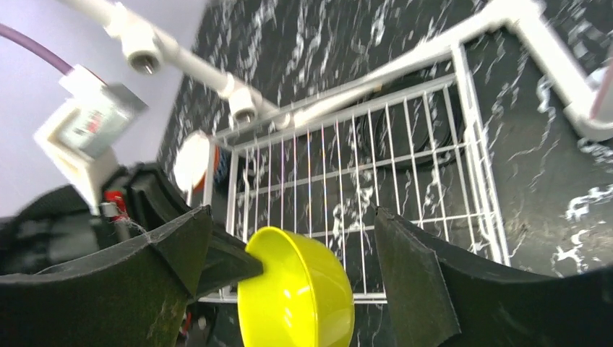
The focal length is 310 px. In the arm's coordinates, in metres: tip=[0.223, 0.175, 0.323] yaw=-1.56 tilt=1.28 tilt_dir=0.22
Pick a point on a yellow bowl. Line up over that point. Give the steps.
Yellow bowl: at (296, 312)
Where the gripper would land: (439, 257)
Offset right in the picture ≈ -0.076 m
Offset up in the picture ≈ -0.052 m
Picture right, in the arm's axes = (cos(yaw), sin(yaw)) = (cos(-1.56), sin(-1.56)) = (0.011, -1.000)
Picture up, in the arm's axes = (-sin(yaw), cos(yaw)) = (1.000, 0.011)
Move = offset right · picture right + offset up · picture up = -0.076 · (0.011, -1.000) + (-0.052) · (1.000, 0.011) = (-0.053, 0.075) m
Target = tip + move = (0.223, 0.175) + (-0.053, 0.075) = (0.170, 0.250) m
Distance to move = √((-0.053)² + 0.075²) = 0.092 m
Lined up already (within 0.02 m)? 0.092 ≥ 0.02, so no
